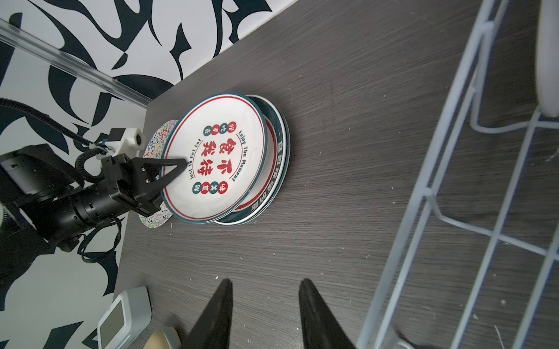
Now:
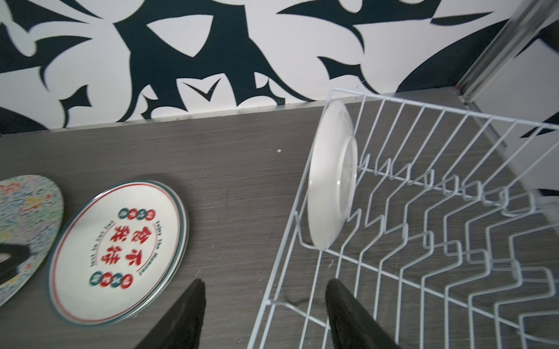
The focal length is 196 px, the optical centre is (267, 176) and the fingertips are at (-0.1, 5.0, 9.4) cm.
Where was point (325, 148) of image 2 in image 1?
out of view
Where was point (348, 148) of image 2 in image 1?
out of view
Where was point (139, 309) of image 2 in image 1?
[236, 207]
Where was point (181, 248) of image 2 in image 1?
[282, 158]
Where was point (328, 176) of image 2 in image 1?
out of view
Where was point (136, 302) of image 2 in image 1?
[234, 202]
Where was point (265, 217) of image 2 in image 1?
[394, 104]
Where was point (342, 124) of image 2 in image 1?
out of view
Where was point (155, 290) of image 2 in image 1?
[249, 192]
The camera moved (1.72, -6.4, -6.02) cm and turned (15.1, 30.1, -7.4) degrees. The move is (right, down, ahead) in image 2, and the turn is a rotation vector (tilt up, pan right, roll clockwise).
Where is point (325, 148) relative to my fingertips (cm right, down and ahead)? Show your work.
In image 1: out of view, so can't triangulate
Estimated depth ≈ 19.2 cm
Right of the camera = (x - centre x) × depth / focal length = (325 - 267) × 19.2 / 196 = 5.7 cm
Down from the camera = (y - centre y) × depth / focal length = (148 - 176) × 19.2 / 196 = -2.7 cm
From the fingertips = (right, down, depth) - fingertips = (5.7, -2.7, 19.2) - (-0.1, 5.0, 9.4) = (5.8, -7.7, 9.8) cm
Would the fingertips close on that exact spot? no
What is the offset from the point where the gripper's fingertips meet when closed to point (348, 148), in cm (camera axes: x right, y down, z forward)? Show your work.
In image 1: out of view, so can't triangulate
Estimated depth ≈ 23.1 cm
Right of the camera ≈ 9.6 cm
Down from the camera ≈ -3.1 cm
From the fingertips = (right, down, depth) - fingertips = (9.6, -3.1, 23.1) - (-0.1, 5.0, 9.4) = (9.7, -8.1, 13.7) cm
Would the fingertips close on that exact spot? no
